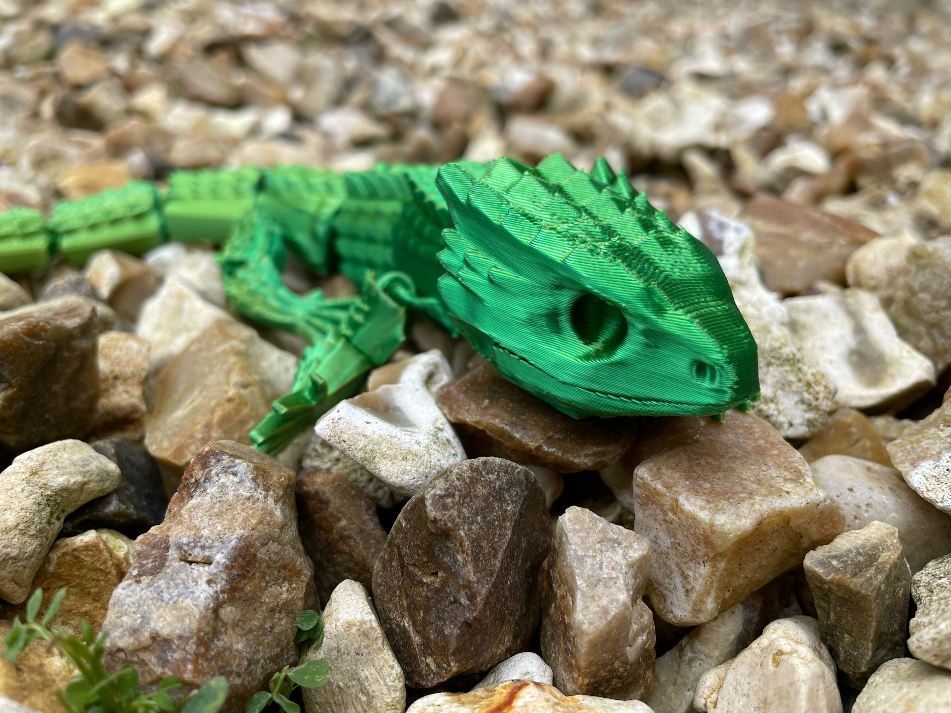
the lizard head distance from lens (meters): 0.14
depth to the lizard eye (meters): 0.15
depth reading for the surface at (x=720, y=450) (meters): 0.15
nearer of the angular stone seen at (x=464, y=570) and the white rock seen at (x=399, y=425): angular stone
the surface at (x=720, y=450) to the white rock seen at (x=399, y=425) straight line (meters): 0.04
